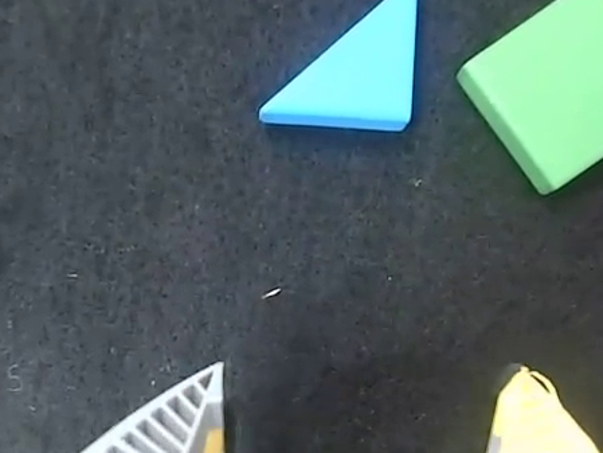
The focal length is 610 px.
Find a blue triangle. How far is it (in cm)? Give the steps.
Position in the image: (357, 88)
Opposite edges: (335, 43), (406, 125)
Span in the image = √((406 − 335)² + (125 − 43)²) = 108 px
Physical span ≈ 2.4 cm
Distance = focal length × physical span ÷ span in the image = 610 × 2.4 ÷ 108 = 13.6 cm
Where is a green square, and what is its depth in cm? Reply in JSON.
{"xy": [568, 85], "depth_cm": 13.5}
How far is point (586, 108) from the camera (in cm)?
13.5
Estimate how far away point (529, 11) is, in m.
0.145
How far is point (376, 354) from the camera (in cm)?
14.4
